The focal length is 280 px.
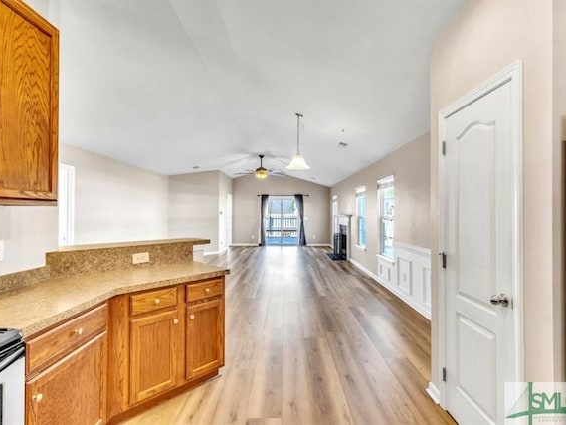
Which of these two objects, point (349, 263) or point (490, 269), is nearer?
point (490, 269)

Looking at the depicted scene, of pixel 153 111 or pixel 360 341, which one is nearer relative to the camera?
pixel 360 341

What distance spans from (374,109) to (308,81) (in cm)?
90

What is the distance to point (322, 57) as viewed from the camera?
259 centimetres

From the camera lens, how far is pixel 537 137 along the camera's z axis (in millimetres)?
1255

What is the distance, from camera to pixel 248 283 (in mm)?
5425

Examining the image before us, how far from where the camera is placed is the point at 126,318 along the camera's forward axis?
1.79 metres

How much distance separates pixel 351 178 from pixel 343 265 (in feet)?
8.05

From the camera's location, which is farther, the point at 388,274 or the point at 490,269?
the point at 388,274

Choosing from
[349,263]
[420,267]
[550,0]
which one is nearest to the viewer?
[550,0]

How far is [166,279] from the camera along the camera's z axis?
195 cm

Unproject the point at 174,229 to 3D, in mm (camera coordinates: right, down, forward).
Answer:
(-3736, 583, 9874)

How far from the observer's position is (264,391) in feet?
7.00

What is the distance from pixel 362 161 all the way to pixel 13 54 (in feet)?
18.4

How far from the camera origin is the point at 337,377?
230cm

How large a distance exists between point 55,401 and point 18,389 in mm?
310

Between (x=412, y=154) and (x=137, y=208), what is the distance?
701 cm

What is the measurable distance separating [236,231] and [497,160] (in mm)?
10890

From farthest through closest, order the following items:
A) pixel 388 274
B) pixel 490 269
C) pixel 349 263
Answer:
pixel 349 263
pixel 388 274
pixel 490 269

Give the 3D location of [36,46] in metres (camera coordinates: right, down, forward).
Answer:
(-1.30, -0.88, 1.52)

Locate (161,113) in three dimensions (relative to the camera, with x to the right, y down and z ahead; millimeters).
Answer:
(-1880, -1529, 4441)

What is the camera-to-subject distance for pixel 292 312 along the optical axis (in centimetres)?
383

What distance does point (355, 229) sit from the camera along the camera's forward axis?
780 centimetres
